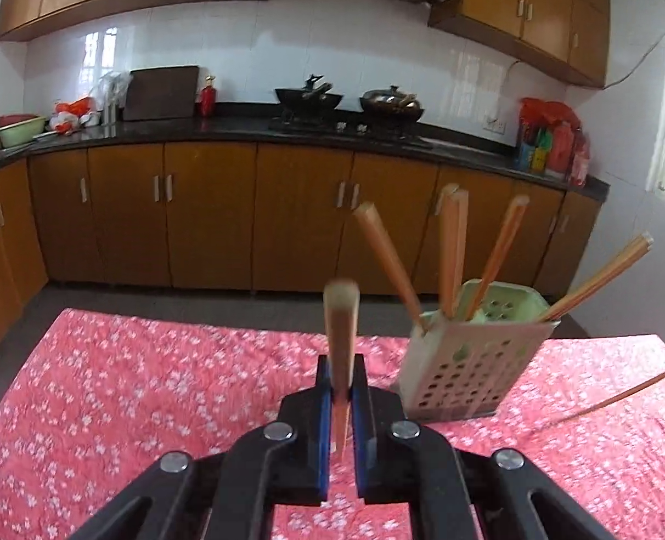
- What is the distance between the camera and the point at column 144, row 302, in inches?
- That's 54.9 in.
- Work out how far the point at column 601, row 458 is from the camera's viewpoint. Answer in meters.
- About 0.267 m from the camera.
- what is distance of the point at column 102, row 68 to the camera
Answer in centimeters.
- I'd say 134.5 cm.
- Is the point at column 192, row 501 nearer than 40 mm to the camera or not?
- no
